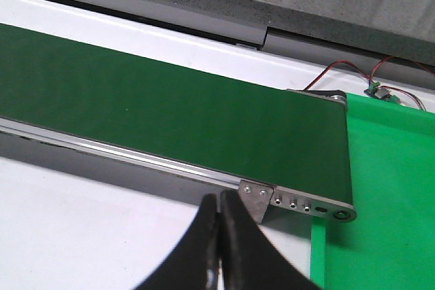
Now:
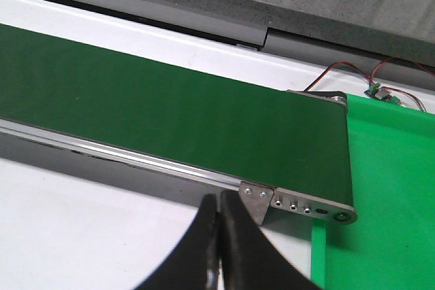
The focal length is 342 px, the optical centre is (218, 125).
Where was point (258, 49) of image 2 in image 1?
[258, 49]
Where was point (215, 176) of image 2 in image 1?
[215, 175]
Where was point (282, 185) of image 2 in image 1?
[282, 183]
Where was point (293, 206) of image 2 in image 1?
[292, 204]
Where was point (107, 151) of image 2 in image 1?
[108, 150]
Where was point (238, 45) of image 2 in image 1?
[237, 45]
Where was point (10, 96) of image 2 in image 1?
[10, 95]
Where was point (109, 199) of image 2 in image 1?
[110, 197]
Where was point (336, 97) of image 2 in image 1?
[335, 96]
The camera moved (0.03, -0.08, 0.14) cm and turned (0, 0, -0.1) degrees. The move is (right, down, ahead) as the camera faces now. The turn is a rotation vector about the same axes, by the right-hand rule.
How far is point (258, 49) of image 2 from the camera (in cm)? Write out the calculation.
Same point in image 1: (258, 49)
Lens distortion: small
With the camera's turn undone = (258, 49) rotated by (0, 0, 0.1) degrees = (258, 49)
Disparity in x = 258 − 258 = 0 px, too small to triangulate
Depth by eye ≈ 61.0 cm
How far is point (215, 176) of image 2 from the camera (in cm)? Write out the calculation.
Same point in image 1: (215, 175)
Lens distortion: small
With the camera's turn undone = (215, 175) rotated by (0, 0, 0.1) degrees = (215, 175)
Disparity in y = 175 − 176 = -1 px, too small to triangulate
Depth by eye ≈ 33.7 cm
